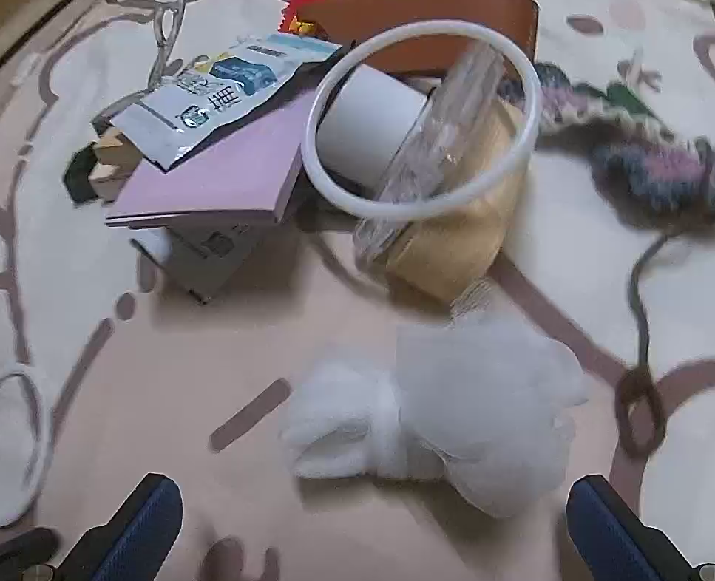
### Give me the depth of the surface at (429, 13).
It's 161 millimeters away.

### How distant is the surface at (602, 127) from the surface at (429, 13)?
I get 84 millimeters.

### Please tell me the depth of the surface at (509, 304) as seen from the camera.
About 133 millimeters.

### Measure how much further back the surface at (564, 124) is relative to the surface at (223, 431).
30 millimeters behind.

### Can you tell me whether the surface at (209, 115) or the surface at (475, 202) is closer to the camera?
The closer one is the surface at (475, 202).

### At what distance from the camera does the surface at (602, 127) appear?
Its depth is about 161 millimeters.

